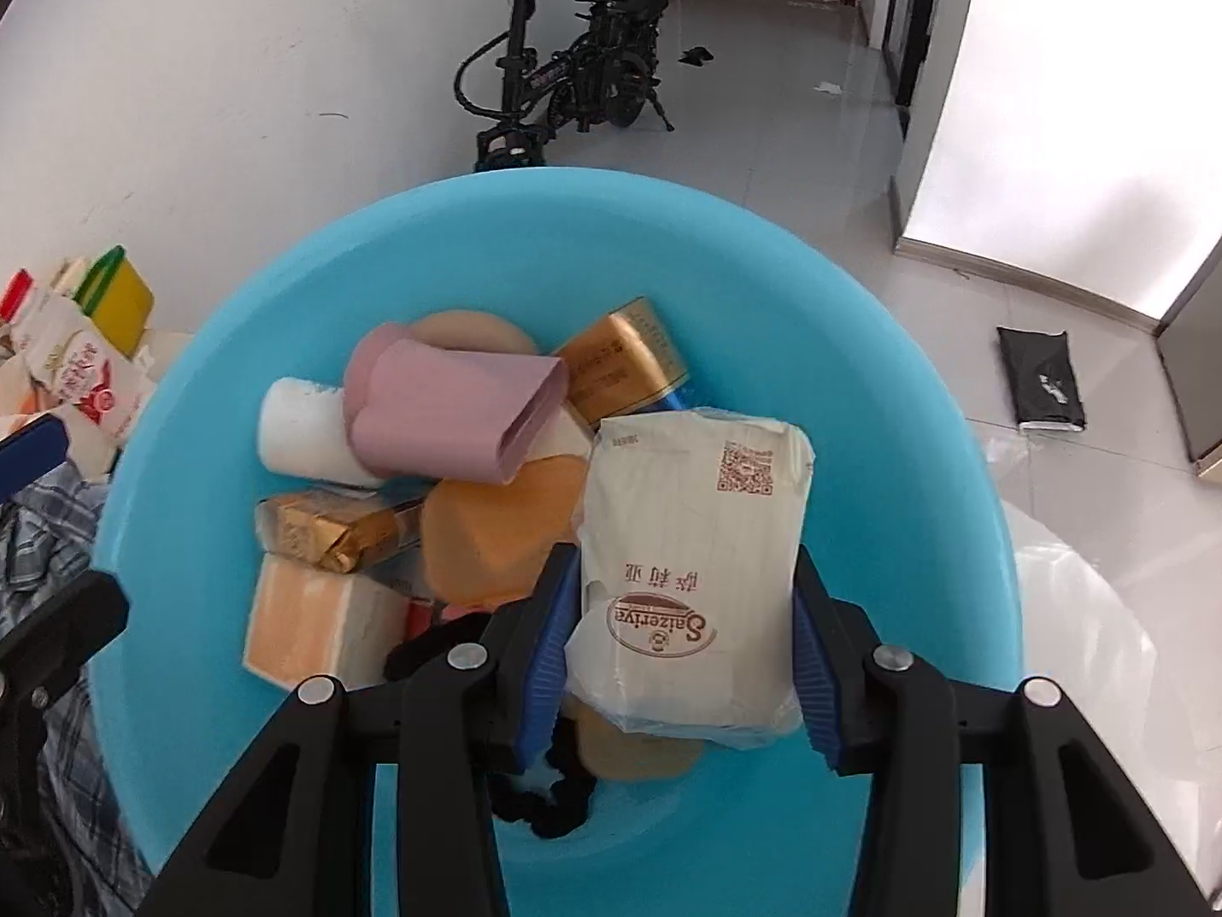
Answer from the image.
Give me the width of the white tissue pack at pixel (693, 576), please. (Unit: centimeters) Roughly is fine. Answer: 5
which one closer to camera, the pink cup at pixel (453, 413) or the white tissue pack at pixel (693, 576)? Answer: white tissue pack
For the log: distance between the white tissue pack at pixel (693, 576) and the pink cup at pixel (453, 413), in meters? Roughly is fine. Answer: 0.09
